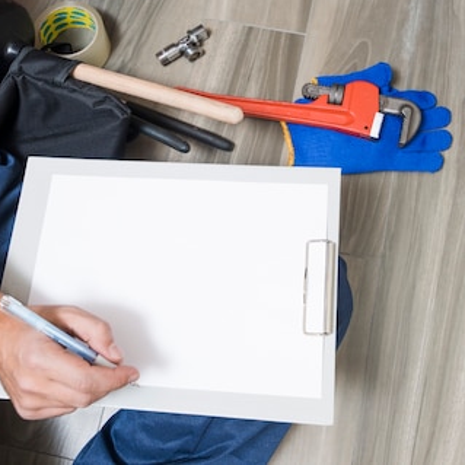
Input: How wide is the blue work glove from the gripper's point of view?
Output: 0.14 m.
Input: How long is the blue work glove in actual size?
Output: 0.22 m.
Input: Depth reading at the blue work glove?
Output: 1.55 m.
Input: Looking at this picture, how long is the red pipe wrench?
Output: 0.32 m.
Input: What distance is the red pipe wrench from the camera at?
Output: 1.54 m.
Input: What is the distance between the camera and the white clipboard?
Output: 1.23 m.
